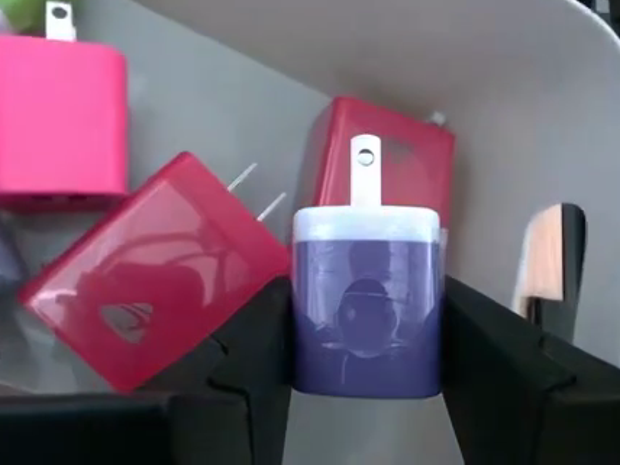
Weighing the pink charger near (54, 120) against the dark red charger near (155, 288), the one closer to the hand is the dark red charger.
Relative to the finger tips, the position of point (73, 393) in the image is lower.
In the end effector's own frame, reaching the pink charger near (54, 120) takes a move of 7.2 cm left, 3.7 cm up and 1.4 cm forward.
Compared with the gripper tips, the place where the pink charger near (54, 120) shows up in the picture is higher.
